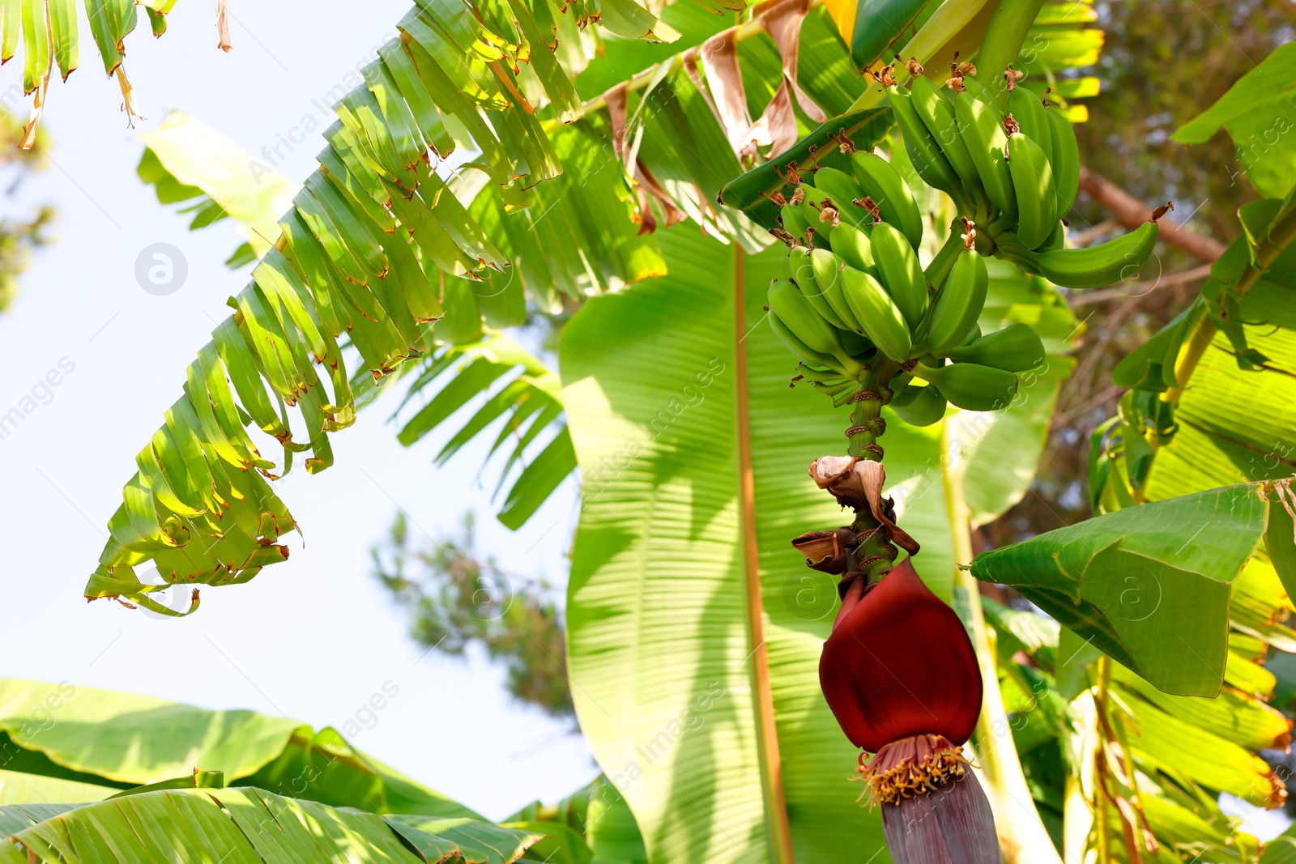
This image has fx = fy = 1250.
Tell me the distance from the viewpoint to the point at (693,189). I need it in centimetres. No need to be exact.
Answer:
About 139 cm
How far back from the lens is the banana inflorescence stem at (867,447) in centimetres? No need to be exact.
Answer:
About 86 cm
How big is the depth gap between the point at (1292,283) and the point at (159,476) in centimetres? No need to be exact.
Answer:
About 23 cm
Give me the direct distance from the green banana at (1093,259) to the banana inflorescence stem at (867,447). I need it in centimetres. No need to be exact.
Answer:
About 26 cm
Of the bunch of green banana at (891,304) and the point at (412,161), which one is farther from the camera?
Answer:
The point at (412,161)
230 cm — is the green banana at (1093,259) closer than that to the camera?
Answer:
Yes
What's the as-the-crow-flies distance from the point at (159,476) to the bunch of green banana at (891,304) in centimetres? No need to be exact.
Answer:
About 61 cm
